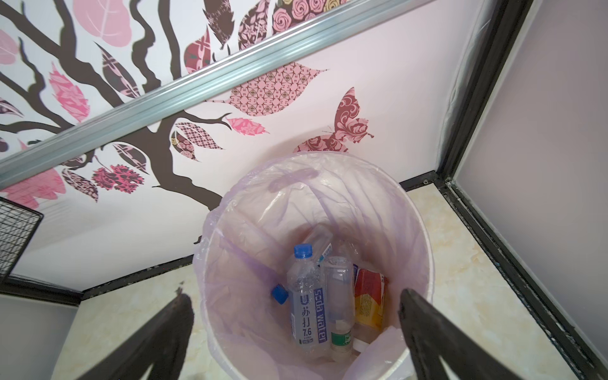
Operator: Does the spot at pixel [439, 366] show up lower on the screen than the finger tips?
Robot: Yes
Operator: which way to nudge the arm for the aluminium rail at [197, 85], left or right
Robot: Left
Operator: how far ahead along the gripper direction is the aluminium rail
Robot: Approx. 26.9 centimeters
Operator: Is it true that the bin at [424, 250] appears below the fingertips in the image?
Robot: No
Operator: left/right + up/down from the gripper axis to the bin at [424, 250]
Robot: Right 13.0 centimeters and down 6.4 centimeters
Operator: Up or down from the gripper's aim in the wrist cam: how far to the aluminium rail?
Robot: Up 6.3 centimeters
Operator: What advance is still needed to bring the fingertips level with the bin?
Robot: Approx. 9.5 centimeters
